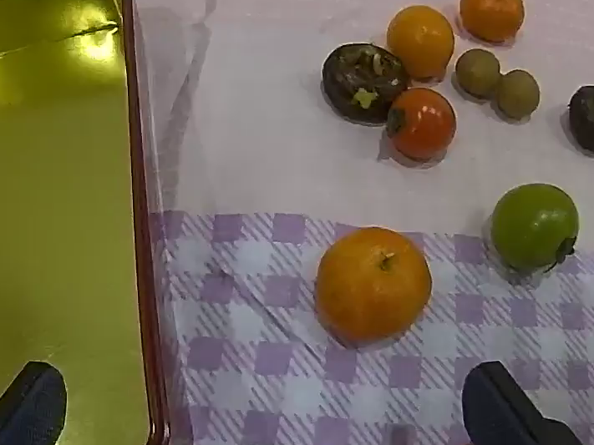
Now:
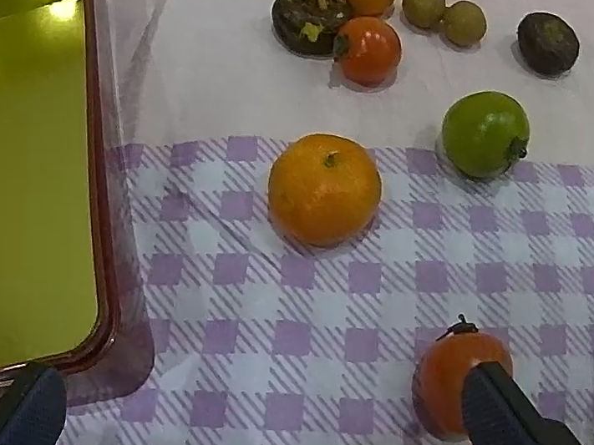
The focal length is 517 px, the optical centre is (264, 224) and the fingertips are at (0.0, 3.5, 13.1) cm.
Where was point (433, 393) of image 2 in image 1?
out of view
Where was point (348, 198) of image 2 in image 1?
[399, 301]
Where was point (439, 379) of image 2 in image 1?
out of view
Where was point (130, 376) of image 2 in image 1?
out of view
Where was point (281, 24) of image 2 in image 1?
[331, 85]
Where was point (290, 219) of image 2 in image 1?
[338, 317]
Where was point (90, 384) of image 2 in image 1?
out of view
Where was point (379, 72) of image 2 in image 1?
[431, 148]
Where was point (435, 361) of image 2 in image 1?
out of view
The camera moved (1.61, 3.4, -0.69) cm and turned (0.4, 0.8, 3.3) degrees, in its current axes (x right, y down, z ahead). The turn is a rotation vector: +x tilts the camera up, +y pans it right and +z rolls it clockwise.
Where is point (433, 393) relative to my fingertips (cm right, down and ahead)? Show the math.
Match in image 1: out of view, so can't triangulate
Estimated depth ≈ 14.9 cm
Right of the camera ≈ 5.3 cm
Down from the camera ≈ 5.3 cm
From the fingertips = (right, down, depth) − fingertips = (5.3, 5.3, 14.9) − (0.0, 3.5, 13.1) = (5.3, 1.8, 1.8) cm
Between the fingers? no
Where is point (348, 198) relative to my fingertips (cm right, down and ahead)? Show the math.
Match in image 1: (399, 301)
Lens distortion: small
Corrected for the turn = (399, 301) rotated by (-0.4, -0.8, -3.3) degrees = (396, 297)
Shift in y = 297 − 198 = 99 px
Pixels from centre = 297 − 224 = 73 px
Depth = (focal length × move down − pixels from centre × move ahead) ÷ shift = (517 × 3.4 − 73 × (-0.69)) ÷ 99 = (1757.8 − (-50.37)) ÷ 99 = 1808.17 ÷ 99 = 18.3 cm
Right of the camera = (x − centre x) × depth ÷ focal length = (348 − 264) × 18.3 ÷ 517 = 3.0 cm
Down from the camera = (y − centre y) × depth ÷ focal length = (198 − 224) × 18.3 ÷ 517 = -0.9 cm
From the fingertips = (right, down, depth) − fingertips = (3.0, -0.9, 18.3) − (0.0, 3.5, 13.1) = (3.0, -4.4, 5.2) cm
Between the fingers? no
